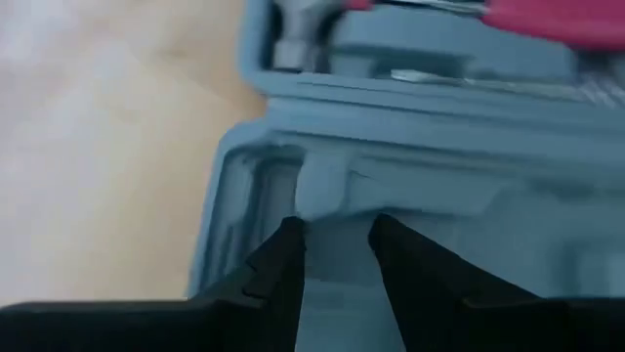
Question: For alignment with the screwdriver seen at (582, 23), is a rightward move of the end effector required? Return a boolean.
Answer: True

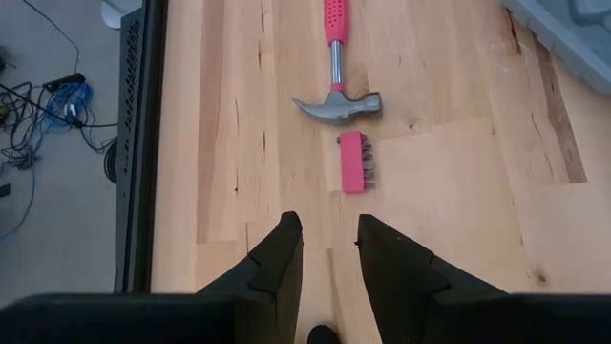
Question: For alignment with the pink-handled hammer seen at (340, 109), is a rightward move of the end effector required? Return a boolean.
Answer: True

